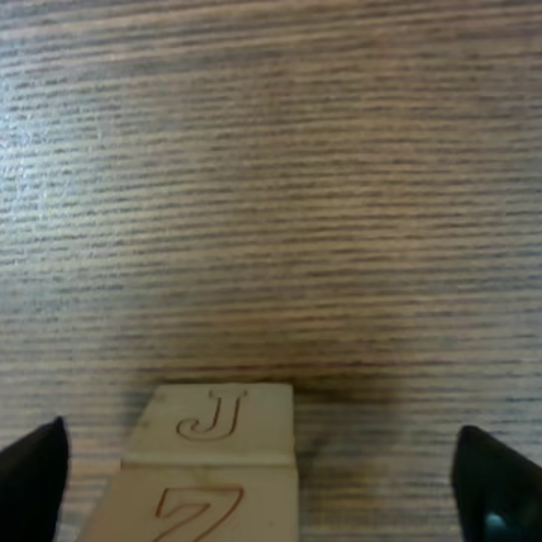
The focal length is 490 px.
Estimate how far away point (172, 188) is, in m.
0.10
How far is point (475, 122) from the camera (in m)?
0.10
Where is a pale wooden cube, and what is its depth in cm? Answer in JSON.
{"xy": [210, 423], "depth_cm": 9.2}
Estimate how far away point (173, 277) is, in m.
0.11
